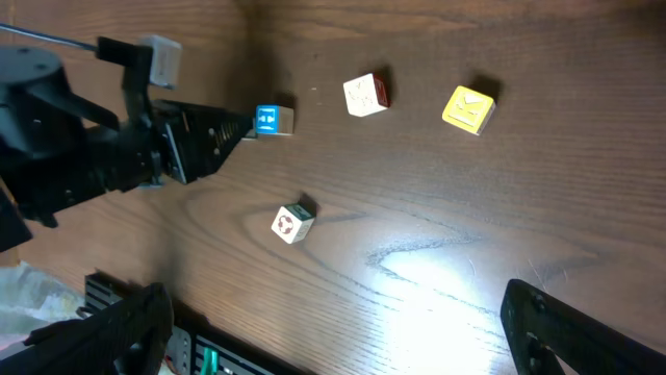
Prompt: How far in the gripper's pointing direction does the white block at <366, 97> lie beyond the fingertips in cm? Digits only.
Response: 24.2

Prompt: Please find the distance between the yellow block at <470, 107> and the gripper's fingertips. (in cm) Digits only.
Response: 22.5

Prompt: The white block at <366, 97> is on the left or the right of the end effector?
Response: right

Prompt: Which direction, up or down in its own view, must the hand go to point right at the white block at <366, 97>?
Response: up

